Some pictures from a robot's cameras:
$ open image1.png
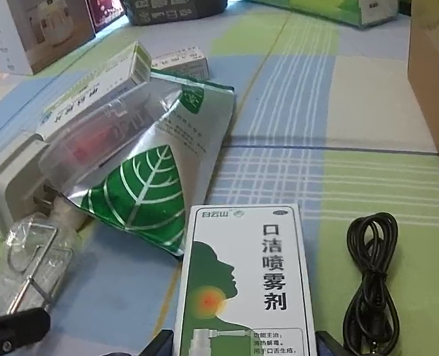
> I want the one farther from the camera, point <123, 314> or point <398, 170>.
The more distant is point <398, 170>.
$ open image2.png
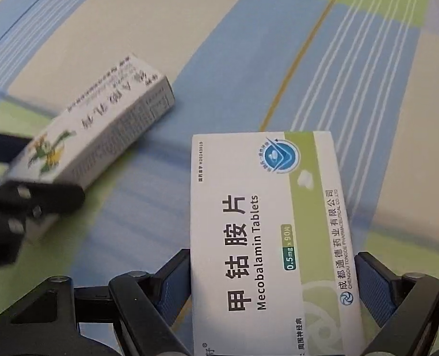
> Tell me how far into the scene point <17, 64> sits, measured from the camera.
Maybe 0.26 m.
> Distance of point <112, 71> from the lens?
0.21 m, roughly.
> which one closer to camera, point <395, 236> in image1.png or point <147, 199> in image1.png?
point <395, 236> in image1.png
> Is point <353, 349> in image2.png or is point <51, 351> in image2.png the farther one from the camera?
It would be point <353, 349> in image2.png.
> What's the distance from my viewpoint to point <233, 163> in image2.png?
It's 0.15 m away.
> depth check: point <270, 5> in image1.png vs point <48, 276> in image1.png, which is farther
That's point <270, 5> in image1.png.
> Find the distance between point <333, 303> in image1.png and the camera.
It's about 0.18 m away.
